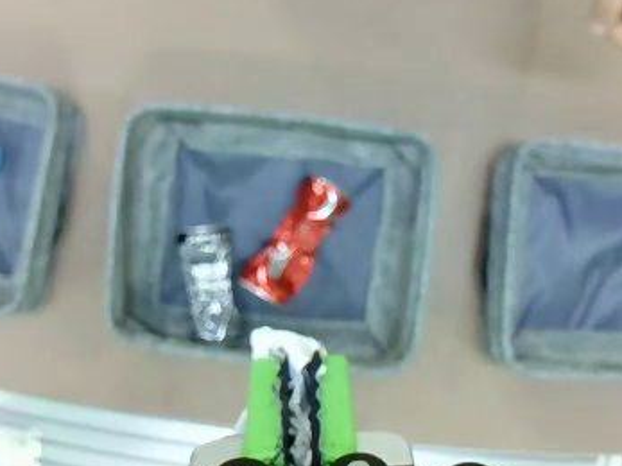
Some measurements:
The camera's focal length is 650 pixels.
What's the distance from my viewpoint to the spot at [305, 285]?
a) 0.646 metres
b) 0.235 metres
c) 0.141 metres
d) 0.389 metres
a
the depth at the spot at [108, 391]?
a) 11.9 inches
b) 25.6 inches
b
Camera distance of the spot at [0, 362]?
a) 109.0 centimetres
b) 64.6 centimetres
b
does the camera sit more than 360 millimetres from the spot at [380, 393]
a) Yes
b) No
a
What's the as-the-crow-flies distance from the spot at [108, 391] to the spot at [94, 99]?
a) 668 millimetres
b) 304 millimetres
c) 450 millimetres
b
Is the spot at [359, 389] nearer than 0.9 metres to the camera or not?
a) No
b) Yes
b
